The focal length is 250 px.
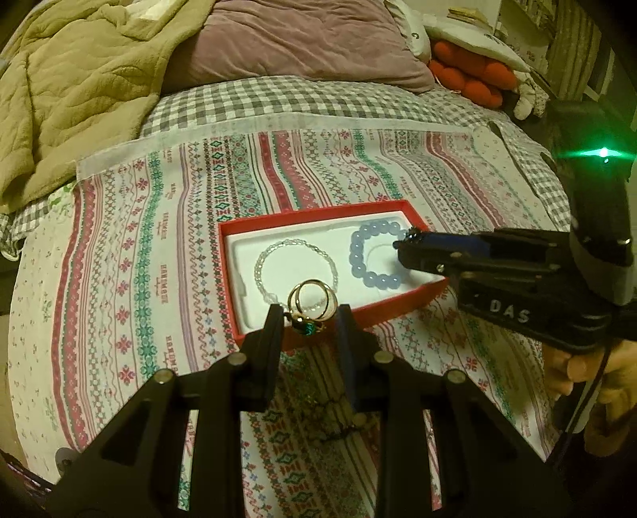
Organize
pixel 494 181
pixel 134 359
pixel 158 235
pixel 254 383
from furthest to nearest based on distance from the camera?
pixel 494 181 > pixel 158 235 > pixel 134 359 > pixel 254 383

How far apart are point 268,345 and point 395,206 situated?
0.19m

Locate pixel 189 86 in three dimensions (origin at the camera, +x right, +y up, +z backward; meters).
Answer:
(-0.268, 0.374, -0.413)

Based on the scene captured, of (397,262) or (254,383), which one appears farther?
(397,262)

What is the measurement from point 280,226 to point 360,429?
17.9 centimetres

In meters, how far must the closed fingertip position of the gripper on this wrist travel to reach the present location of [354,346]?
0.05

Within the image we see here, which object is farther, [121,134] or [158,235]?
[121,134]

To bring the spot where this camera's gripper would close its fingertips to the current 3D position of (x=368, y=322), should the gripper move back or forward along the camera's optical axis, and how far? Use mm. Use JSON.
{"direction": "forward", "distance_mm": 54}

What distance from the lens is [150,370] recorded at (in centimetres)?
15.4

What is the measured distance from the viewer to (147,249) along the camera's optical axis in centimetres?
21.5

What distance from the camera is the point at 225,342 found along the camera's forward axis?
0.18 meters

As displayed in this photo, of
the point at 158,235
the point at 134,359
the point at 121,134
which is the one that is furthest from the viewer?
the point at 121,134

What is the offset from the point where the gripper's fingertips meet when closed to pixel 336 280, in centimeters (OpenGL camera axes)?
(2.2, 1.3, -5.7)

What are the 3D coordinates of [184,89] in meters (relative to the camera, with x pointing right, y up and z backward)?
(-0.282, 0.368, -0.413)

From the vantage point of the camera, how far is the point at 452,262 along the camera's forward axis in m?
0.12

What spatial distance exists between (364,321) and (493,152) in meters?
0.57

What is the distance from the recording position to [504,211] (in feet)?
1.08

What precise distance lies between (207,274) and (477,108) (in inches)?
36.36

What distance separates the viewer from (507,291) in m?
0.07

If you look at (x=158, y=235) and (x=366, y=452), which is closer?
(x=366, y=452)

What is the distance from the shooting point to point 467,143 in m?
0.43

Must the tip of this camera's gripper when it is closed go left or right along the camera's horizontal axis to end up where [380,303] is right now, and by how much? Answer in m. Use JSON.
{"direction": "right", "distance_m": 0.048}

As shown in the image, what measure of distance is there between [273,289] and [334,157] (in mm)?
256

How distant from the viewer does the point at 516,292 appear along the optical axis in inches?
2.83

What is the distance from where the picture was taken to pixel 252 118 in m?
0.32

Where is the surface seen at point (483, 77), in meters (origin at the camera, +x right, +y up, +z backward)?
(0.665, 0.661, -0.570)

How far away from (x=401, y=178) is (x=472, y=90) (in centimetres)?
76.5
